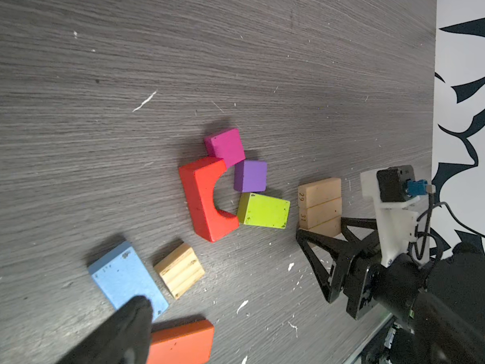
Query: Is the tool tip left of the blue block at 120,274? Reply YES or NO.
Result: NO
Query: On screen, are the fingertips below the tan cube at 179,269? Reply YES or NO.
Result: YES.
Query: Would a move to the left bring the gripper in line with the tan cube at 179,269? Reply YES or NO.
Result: YES
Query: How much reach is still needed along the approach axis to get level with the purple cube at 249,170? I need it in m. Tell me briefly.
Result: About 0.173 m, forward only.
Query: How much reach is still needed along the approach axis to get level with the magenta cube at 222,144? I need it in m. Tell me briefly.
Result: The magenta cube at 222,144 is 0.162 m ahead.
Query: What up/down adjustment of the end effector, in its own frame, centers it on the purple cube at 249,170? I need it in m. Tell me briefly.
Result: Move the gripper 0.044 m down.
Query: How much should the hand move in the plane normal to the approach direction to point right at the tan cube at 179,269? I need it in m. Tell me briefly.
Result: The gripper should go 0.081 m left and 0.090 m down.
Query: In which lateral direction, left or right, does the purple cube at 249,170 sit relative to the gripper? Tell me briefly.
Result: Left, that's it.
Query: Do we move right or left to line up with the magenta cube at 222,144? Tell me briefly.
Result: Left, I think.
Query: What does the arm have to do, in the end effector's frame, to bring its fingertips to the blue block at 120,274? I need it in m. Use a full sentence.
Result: It's 0.112 m left, 0.068 m down and 0.077 m forward in the gripper's frame.
